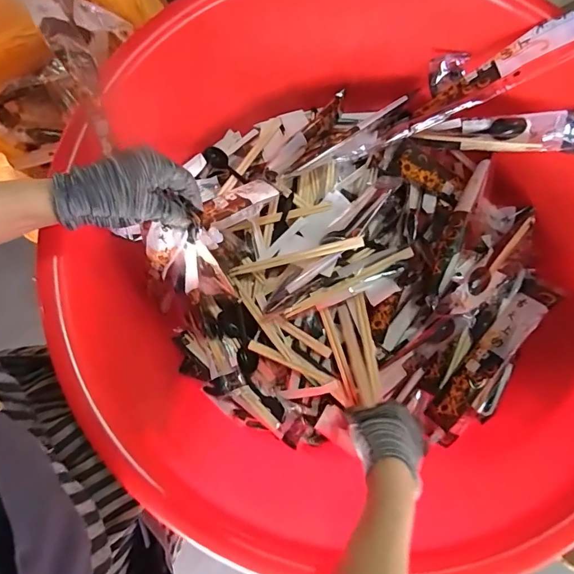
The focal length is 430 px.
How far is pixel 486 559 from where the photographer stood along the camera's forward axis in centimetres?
41.2

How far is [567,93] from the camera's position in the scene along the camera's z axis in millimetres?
505

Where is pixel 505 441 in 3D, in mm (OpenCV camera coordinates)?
(258, 182, 523)

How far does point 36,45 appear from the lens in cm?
69.9

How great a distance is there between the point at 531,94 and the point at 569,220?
0.559ft

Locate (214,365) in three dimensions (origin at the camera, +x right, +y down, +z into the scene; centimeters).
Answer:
(-10.4, 11.1, 61.3)

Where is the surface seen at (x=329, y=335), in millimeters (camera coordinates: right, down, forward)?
(58, 67, 602)

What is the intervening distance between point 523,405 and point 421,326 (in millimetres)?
153

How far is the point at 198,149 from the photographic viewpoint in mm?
647

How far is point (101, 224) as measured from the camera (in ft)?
1.23

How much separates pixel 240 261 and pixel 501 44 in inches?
16.99

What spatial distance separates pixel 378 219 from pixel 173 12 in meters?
0.37

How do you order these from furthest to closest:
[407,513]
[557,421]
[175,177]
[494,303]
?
[494,303], [557,421], [175,177], [407,513]

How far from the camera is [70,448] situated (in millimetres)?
392

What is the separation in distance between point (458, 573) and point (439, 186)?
1.498 ft

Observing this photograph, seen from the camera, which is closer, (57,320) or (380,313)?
(57,320)

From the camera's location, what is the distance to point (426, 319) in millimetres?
608

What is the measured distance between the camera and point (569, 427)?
0.48m

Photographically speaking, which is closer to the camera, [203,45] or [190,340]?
[203,45]

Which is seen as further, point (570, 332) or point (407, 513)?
point (570, 332)

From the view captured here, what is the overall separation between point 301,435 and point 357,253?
0.852 ft

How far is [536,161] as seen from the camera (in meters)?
0.59

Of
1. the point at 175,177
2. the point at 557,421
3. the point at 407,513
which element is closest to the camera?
the point at 407,513
